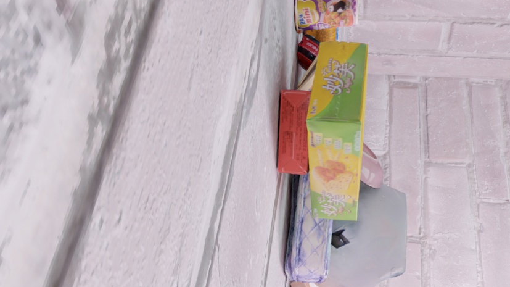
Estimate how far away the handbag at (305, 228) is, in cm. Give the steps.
Endpoints: (307, 172), (297, 282)
True size ≈ 18.3 cm
Size in the image = √((307 - 297)² + (282 - 172)²) = 110 px
Focal length ≈ 570 px
Depth = focal length × true size / size in the image = 570 × 18.3 / 110 = 94.8 cm
